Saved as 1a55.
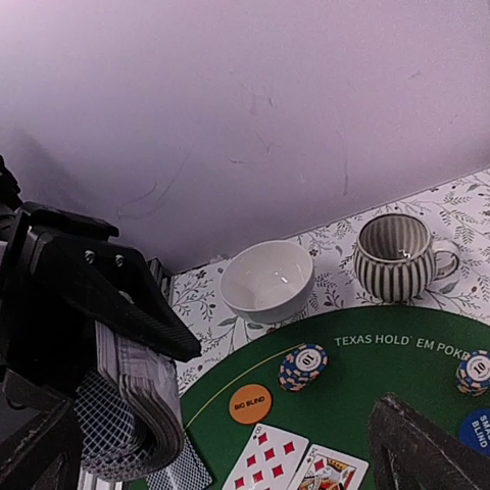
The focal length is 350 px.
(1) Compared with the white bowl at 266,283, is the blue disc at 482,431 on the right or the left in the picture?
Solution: right
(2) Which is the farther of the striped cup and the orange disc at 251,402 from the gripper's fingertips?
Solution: striped cup
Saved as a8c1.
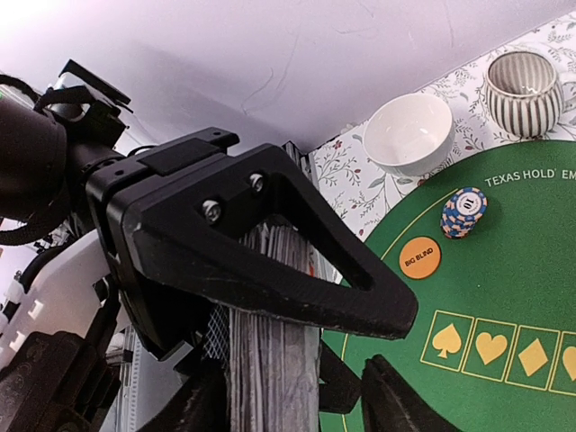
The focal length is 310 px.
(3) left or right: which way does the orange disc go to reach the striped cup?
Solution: right
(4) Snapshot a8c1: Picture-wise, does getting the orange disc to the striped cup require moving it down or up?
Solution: up
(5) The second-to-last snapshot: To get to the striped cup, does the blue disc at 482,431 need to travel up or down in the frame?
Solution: up
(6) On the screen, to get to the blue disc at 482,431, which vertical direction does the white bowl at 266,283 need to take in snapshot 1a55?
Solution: down
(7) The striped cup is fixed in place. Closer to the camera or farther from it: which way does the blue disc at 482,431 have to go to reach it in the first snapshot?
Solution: farther
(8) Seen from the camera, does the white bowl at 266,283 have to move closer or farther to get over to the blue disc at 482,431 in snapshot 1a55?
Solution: closer
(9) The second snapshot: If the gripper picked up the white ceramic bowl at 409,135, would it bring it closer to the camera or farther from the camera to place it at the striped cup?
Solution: closer
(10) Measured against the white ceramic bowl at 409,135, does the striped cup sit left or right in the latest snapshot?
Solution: right
